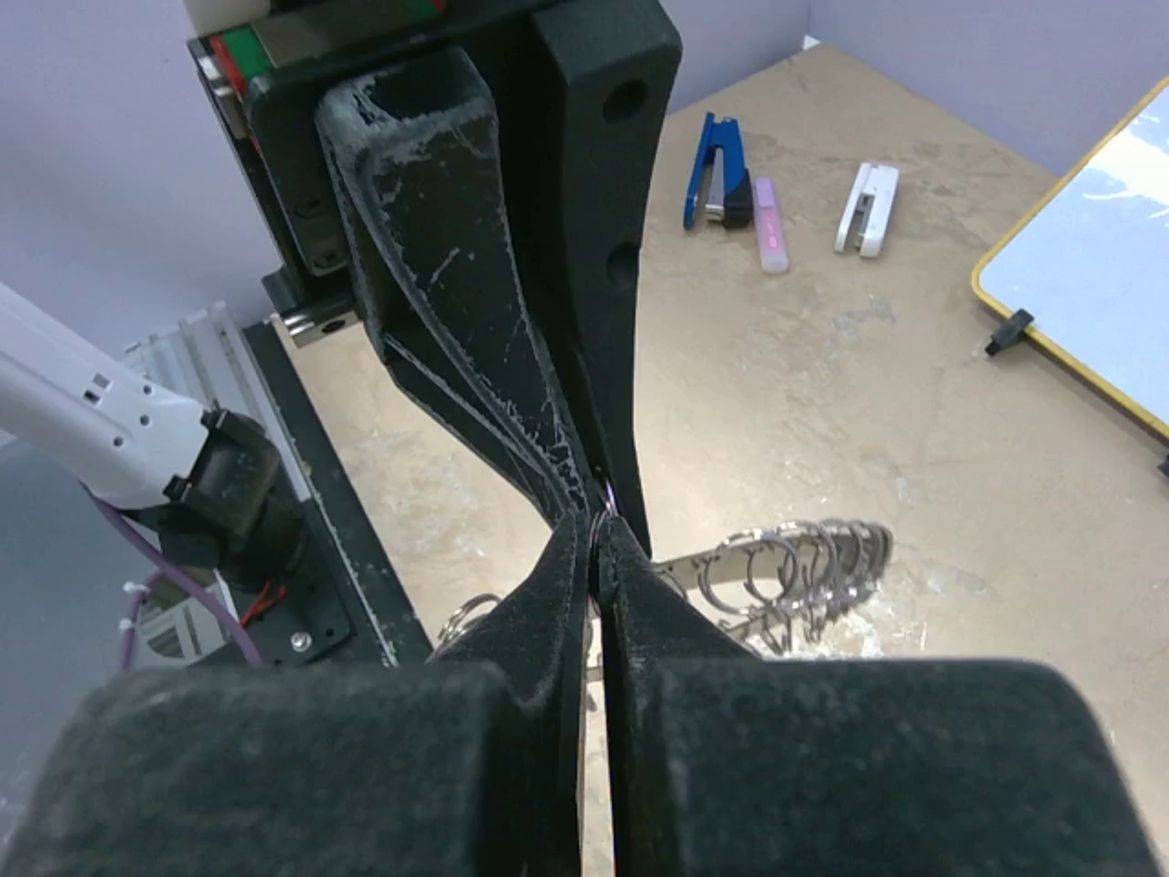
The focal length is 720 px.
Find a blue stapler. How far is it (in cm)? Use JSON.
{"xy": [720, 147], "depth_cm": 72.5}
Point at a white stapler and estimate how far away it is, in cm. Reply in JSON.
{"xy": [870, 200], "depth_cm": 66.0}
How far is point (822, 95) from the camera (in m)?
0.791
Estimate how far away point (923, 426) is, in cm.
55.3
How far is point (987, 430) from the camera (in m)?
0.545
